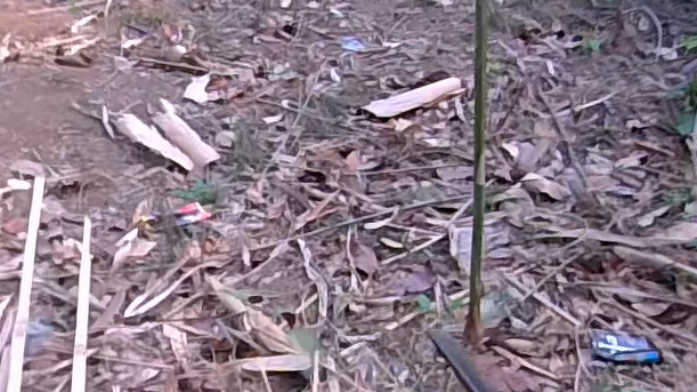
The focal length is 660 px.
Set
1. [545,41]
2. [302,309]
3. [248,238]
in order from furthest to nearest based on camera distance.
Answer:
[545,41] → [248,238] → [302,309]

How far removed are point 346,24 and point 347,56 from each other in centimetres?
35.0

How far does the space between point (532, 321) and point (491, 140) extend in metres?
0.664

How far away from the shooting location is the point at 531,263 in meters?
1.168

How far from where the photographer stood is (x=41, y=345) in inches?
37.63

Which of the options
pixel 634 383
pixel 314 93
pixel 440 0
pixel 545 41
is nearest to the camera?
pixel 634 383

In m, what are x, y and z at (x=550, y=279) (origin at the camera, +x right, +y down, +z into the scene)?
(0.350, 0.144, 1.140)

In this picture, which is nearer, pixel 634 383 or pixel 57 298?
pixel 634 383

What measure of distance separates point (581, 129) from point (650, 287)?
603mm

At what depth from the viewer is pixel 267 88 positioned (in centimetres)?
180.0

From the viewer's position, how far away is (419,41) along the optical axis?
218.7cm

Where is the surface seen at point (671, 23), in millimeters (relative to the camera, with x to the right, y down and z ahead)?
(1186, -633, 2410)

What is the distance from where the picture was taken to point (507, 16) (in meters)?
2.566

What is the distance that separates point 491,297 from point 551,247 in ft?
0.725

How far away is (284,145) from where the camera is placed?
1.535 meters

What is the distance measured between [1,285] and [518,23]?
2.042 m

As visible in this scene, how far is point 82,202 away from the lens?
1334mm

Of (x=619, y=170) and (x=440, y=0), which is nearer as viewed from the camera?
(x=619, y=170)

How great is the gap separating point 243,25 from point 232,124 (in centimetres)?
76.4

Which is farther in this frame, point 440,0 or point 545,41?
point 440,0

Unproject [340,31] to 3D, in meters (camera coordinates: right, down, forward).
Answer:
(-0.028, -0.572, 2.277)

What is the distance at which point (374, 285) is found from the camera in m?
1.109

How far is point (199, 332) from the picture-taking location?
3.295 feet
